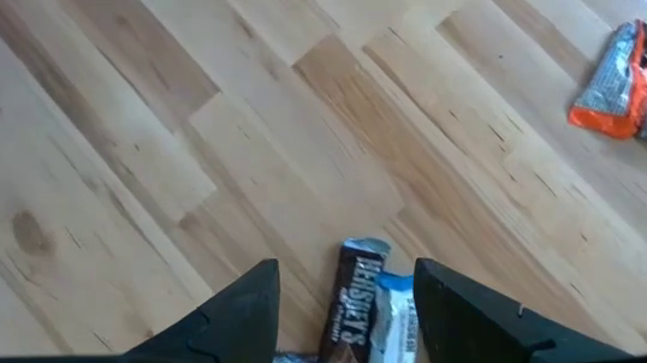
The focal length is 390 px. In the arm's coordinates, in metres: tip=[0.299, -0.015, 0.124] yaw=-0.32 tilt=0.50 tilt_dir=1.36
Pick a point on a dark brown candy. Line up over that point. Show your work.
Dark brown candy: pixel (350, 310)
Where the gripper would land: (346, 267)
Error right in the image ≈ 0.002 m
Error up in the image ≈ -0.025 m
Image right, in the arm's axes = (cos(yaw), sin(yaw)) = (cos(-0.32), sin(-0.32)) = (0.949, -0.315)
Image up, in the arm's axes = (-sin(yaw), cos(yaw)) = (0.315, 0.949)
Move = error right × image right + error up × image up = 0.002 × (0.949, -0.315) + (-0.025) × (0.315, 0.949) = (-0.006, -0.024) m
New position = tip + move = (0.299, -0.015) + (-0.006, -0.024) = (0.293, -0.039) m
Length of the move = √((-0.006)² + (-0.024)²) = 0.025 m
Lined up to begin with (within 0.02 m)? 0.025 ≥ 0.02, so no
